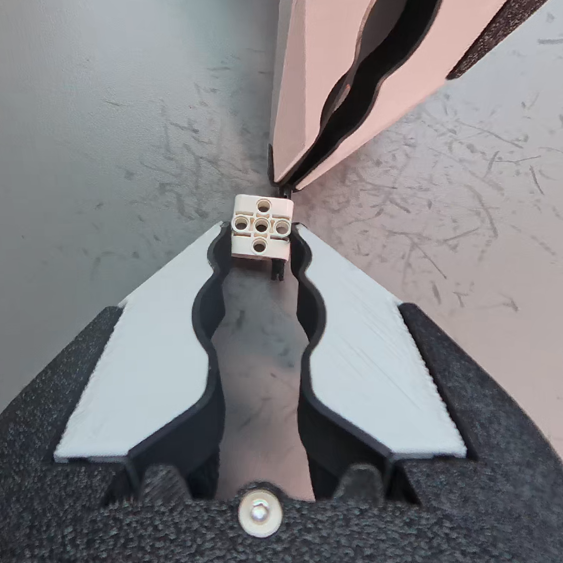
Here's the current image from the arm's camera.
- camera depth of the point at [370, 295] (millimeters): 99
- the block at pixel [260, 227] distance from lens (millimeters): 152
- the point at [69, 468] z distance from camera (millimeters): 61
